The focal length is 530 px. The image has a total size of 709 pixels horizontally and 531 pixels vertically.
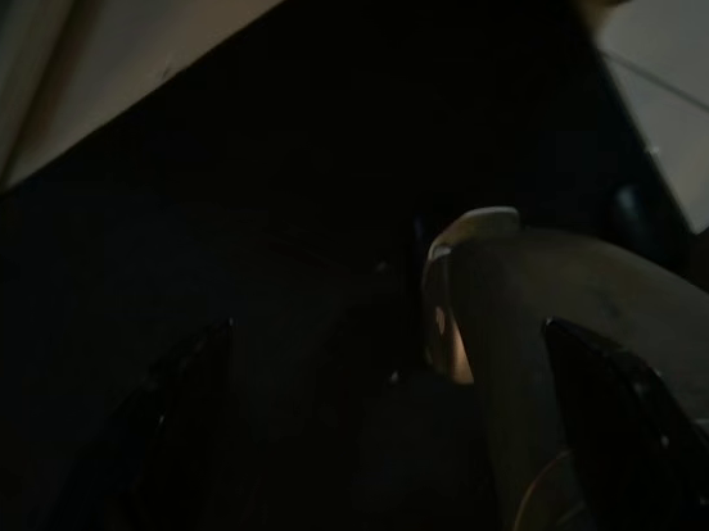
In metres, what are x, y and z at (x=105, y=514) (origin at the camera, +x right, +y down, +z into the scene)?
(-0.030, 0.031, 0.064)

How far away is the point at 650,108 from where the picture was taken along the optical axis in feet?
1.97

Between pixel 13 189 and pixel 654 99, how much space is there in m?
0.78

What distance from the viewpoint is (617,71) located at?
0.61 meters

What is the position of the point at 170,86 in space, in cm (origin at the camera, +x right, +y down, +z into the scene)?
(-22.4, -21.8, 63.7)

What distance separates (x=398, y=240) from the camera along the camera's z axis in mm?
605

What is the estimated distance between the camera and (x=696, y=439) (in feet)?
0.24

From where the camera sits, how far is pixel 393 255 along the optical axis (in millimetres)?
604

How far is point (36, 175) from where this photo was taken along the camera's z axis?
2.120ft

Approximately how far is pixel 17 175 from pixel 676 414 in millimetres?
764

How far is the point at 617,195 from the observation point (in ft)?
1.97

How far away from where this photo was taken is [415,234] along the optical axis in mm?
607

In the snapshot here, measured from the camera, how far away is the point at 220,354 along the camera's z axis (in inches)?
4.17

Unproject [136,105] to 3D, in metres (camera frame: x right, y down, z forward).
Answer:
(-0.265, -0.195, 0.638)
